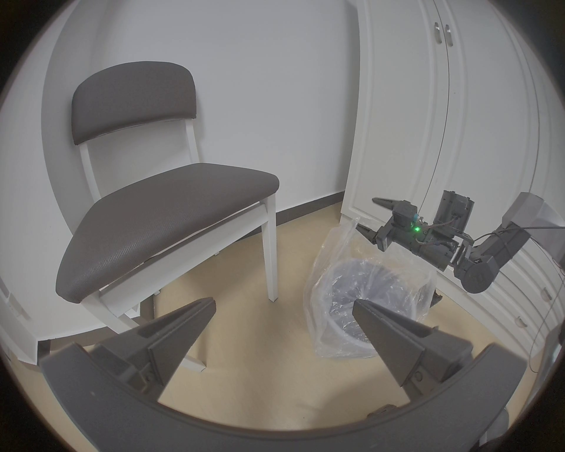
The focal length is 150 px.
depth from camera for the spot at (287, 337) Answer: 411 millimetres.
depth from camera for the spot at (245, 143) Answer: 585 millimetres.
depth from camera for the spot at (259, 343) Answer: 392 millimetres.
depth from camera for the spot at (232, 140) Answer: 550 millimetres.
